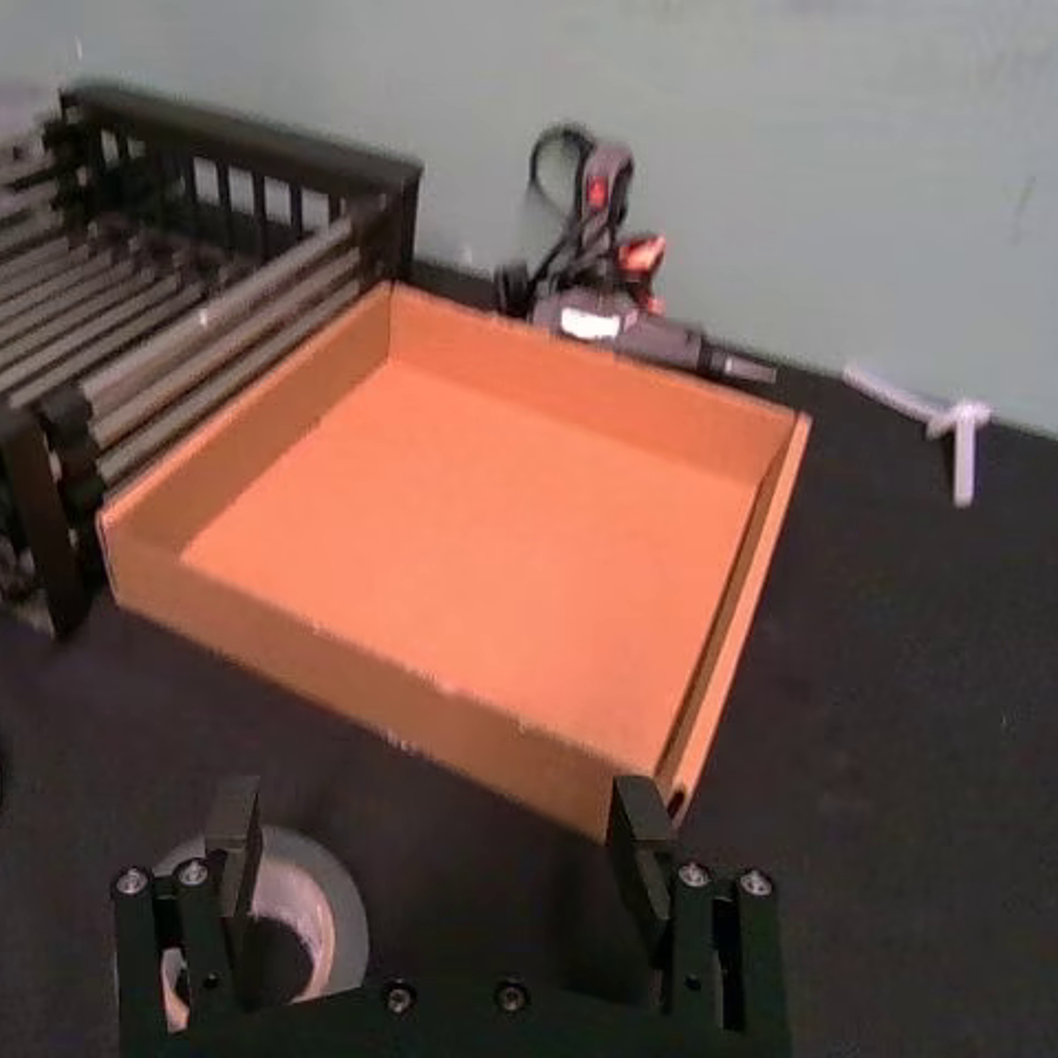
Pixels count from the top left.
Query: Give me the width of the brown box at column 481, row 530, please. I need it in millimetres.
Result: 202 millimetres.
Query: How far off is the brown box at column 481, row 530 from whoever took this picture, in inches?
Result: 13.8 inches.
